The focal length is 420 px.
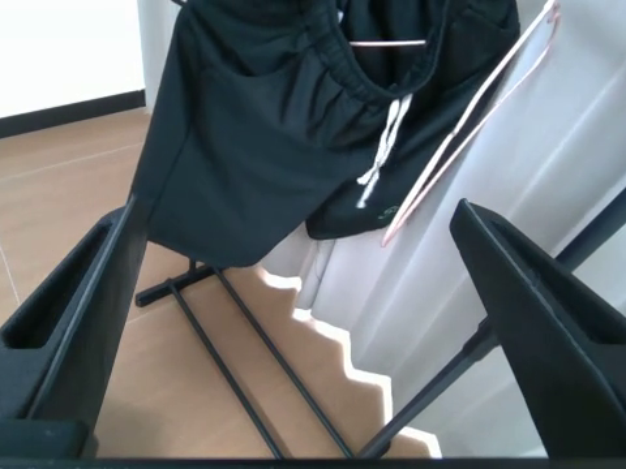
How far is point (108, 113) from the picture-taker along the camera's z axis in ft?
6.601

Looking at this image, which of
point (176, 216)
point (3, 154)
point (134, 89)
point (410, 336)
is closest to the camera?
point (176, 216)

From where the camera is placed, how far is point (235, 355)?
1309mm

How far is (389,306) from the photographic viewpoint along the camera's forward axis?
114.3cm

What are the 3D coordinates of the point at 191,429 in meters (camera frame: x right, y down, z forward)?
(-0.340, 0.544, 1.133)

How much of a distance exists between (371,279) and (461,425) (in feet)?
1.495

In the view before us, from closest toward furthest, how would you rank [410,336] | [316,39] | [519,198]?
[316,39] → [519,198] → [410,336]

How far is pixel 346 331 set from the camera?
141.3cm

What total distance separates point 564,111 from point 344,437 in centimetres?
100.1

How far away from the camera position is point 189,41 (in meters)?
0.488

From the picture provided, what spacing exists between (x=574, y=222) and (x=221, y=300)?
1059 millimetres

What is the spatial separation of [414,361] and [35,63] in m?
1.840

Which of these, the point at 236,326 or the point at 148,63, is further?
the point at 148,63

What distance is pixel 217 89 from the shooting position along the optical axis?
52.2 cm

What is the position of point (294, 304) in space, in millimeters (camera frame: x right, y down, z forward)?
(-70, 248, 1493)

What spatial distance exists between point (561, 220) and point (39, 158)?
1.854m

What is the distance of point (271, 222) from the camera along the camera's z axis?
2.191ft

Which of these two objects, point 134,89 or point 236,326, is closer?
point 236,326

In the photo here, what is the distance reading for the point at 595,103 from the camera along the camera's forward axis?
0.637 meters

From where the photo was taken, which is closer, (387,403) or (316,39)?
(316,39)

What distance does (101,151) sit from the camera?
1807 millimetres

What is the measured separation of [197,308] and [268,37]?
42.27 inches

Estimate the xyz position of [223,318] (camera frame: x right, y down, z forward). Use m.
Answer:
(-0.301, 0.283, 1.385)
